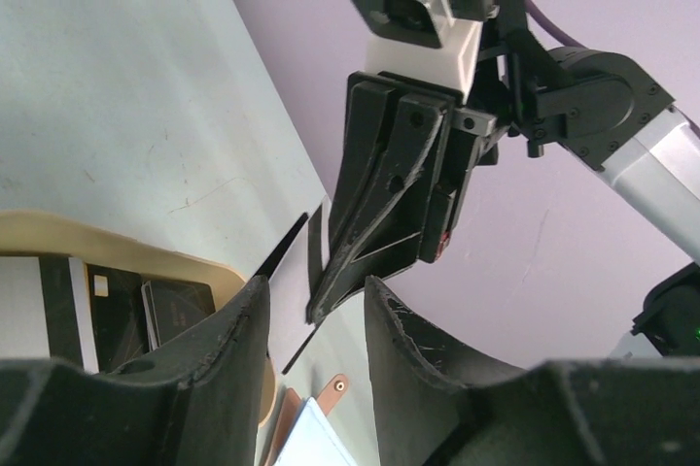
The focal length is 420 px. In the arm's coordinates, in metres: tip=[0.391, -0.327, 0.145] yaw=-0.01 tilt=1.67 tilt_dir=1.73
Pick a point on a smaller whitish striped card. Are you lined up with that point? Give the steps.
Smaller whitish striped card: at (297, 274)
Where the gripper would land, going straight down: (64, 390)
Offset right in the image ≈ 0.021 m
Offset up in the image ≈ 0.036 m
Image right, in the arm's axes = (cos(yaw), sin(yaw)) = (cos(-0.01), sin(-0.01)) = (1.000, -0.010)
Image up, in the arm's axes = (-sin(yaw), cos(yaw)) = (0.010, 1.000)
Move = offset right · image right + offset up · image up = 0.021 · (1.000, -0.010) + 0.036 · (0.010, 1.000) = (0.021, 0.036) m
Target = tip + move = (0.391, -0.327) + (0.021, 0.036) = (0.412, -0.291) m
Distance to move = √(0.021² + 0.036²) = 0.042 m
Lined up (within 0.02 m)? 0.042 ≥ 0.02, so no
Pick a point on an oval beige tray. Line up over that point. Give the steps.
Oval beige tray: at (31, 232)
Where the gripper would land, going straight down: (64, 390)
Offset right in the image ≈ -0.060 m
Offset up in the image ≈ 0.031 m
Image right, in the arm's axes = (cos(yaw), sin(yaw)) = (cos(-0.01), sin(-0.01)) = (1.000, -0.010)
Image up, in the arm's axes = (-sin(yaw), cos(yaw)) = (0.010, 1.000)
Move = offset right · image right + offset up · image up = -0.060 · (1.000, -0.010) + 0.031 · (0.010, 1.000) = (-0.060, 0.032) m
Target = tip + move = (0.391, -0.327) + (-0.060, 0.032) = (0.331, -0.295) m
Distance to move = √((-0.060)² + 0.032²) = 0.068 m
Lined up to begin with (within 0.02 m)? 0.068 ≥ 0.02, so no
